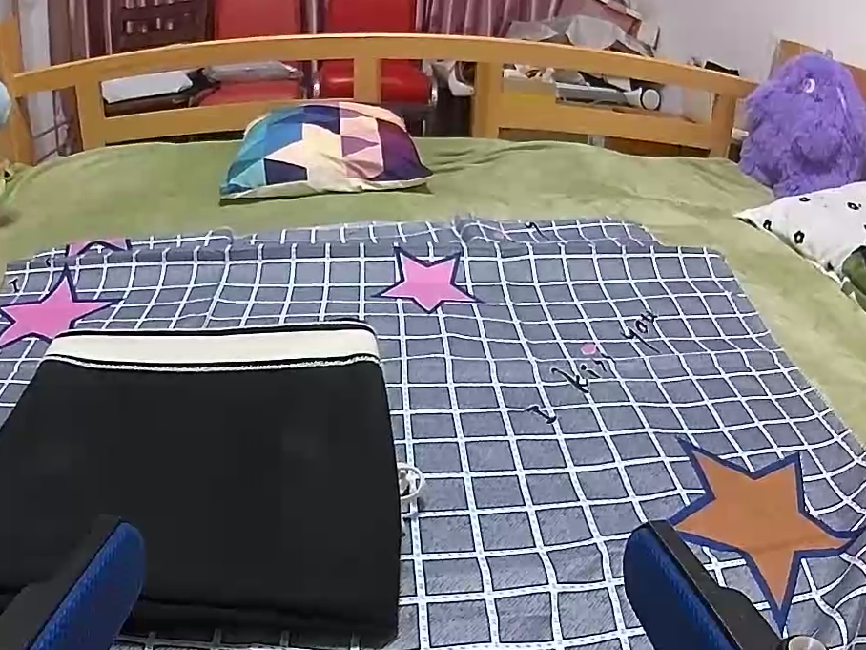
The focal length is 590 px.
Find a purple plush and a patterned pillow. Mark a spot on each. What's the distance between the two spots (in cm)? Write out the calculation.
Purple plush: pixel (810, 118), depth ≈ 99.8 cm
Patterned pillow: pixel (306, 148), depth ≈ 98.6 cm
Gap in the image plane ≈ 111.6 cm
Depth gap = 99.8 - 98.6 = 1.2 cm
Distance = sqrt(gap in the image plane^2 + depth gap^2) = sqrt(111.6^2 + 1.2^2) = 111.6 cm
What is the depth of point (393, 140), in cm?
103.3
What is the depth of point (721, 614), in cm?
7.6
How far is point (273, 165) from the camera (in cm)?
96.4
